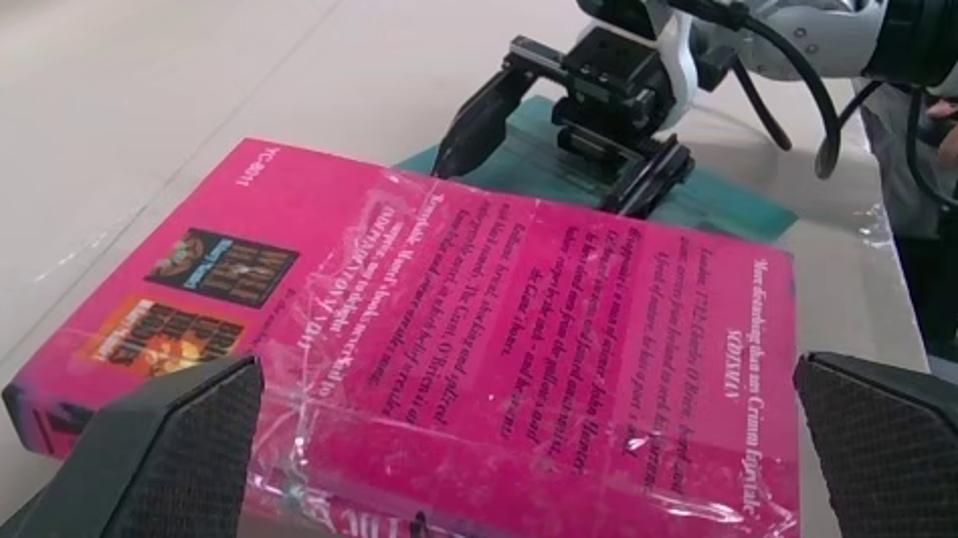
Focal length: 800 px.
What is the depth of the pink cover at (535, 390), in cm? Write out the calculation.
Physical size ≈ 21.2 cm
Edges: (122, 266), (798, 469)
Size in pixels = √((798 − 122)² + (469 − 266)²) = 706 px
Depth = focal length × physical size ÷ size in pixels = 800 × 21.2 ÷ 706 = 24.0 cm
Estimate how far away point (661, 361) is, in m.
0.237
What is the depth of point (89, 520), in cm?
6.3
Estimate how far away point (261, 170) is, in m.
0.296
